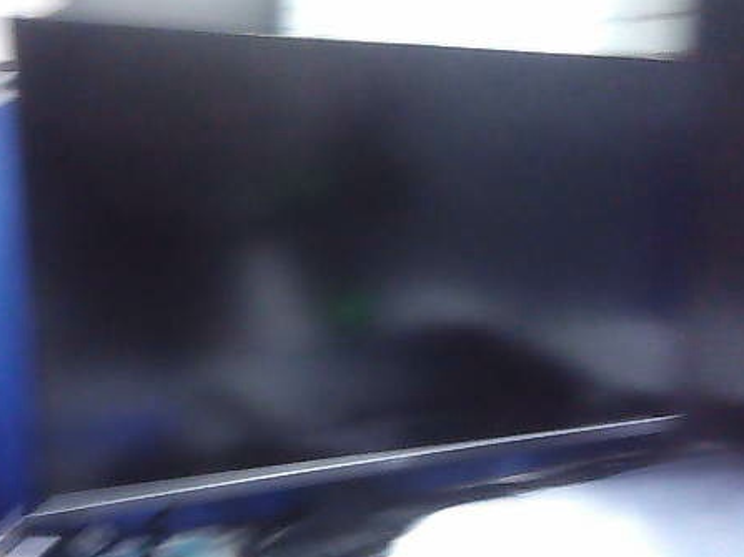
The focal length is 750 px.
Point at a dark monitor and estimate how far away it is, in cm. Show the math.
Position in the image: (313, 248)
Opposite edges: (355, 43), (376, 450)
Apparent span = sqrt((376 - 355)**2 + (450 - 43)**2) = 408 px
Real span ~ 33.3 cm
Depth = focal length * real span / apparent span = 750 * 33.3 / 408 = 61.2 cm
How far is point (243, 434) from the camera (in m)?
0.604
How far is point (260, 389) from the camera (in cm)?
60.0
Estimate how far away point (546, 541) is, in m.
0.516
